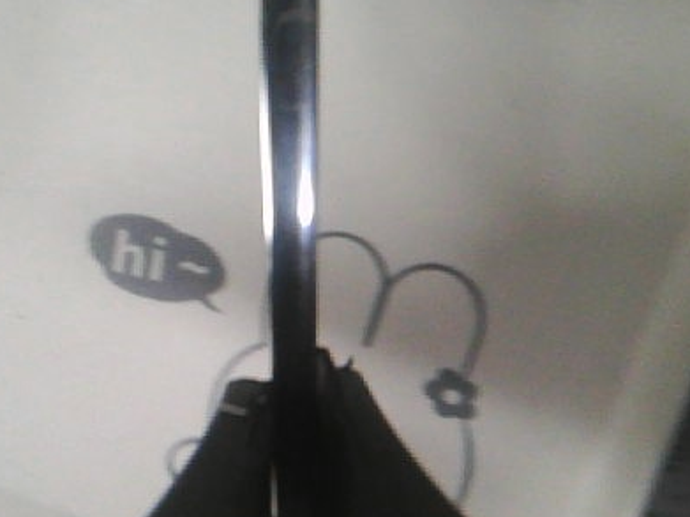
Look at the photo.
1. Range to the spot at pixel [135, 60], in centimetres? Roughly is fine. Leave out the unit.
18
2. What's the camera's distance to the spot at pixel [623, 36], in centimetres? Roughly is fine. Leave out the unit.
18
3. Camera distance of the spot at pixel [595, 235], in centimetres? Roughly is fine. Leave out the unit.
19
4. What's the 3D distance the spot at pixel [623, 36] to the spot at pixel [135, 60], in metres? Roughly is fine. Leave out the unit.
0.10
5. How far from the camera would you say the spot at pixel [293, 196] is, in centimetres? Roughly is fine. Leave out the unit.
10
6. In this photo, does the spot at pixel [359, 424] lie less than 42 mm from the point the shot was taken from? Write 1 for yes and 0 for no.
0
